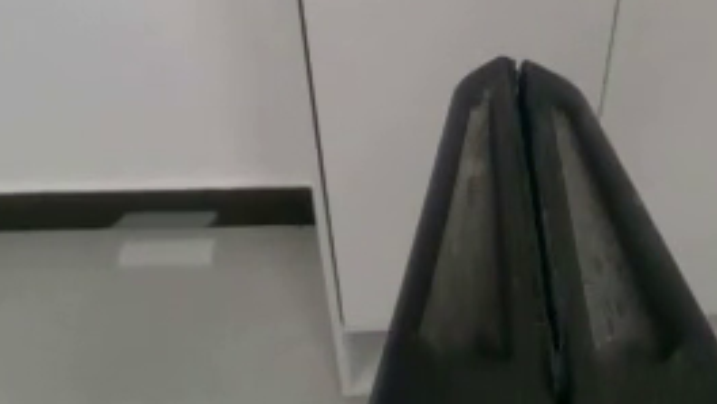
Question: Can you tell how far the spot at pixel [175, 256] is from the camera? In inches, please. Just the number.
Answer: 54.8

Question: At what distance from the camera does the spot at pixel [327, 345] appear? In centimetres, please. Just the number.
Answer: 127.1

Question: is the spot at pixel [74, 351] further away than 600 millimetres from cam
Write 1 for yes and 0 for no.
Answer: 1

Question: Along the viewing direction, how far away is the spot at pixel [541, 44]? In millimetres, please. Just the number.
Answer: 761

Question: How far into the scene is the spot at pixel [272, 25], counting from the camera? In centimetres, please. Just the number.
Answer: 112.9

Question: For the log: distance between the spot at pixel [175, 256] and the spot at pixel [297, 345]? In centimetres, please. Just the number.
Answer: 25.5

